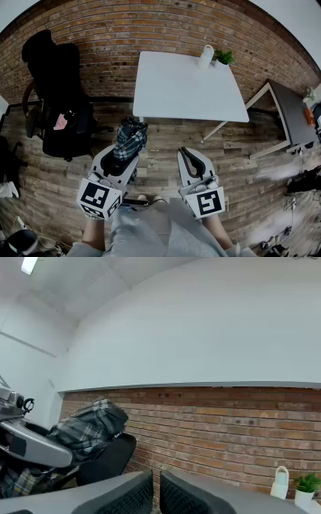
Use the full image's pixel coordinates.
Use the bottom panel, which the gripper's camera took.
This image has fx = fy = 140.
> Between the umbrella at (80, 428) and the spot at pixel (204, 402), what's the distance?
approximately 101.1 cm
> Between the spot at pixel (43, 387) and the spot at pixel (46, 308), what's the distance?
approximately 211.2 cm
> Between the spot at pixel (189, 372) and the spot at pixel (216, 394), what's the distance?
approximately 27.1 cm
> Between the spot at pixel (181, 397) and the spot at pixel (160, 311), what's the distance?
approximately 104.8 cm
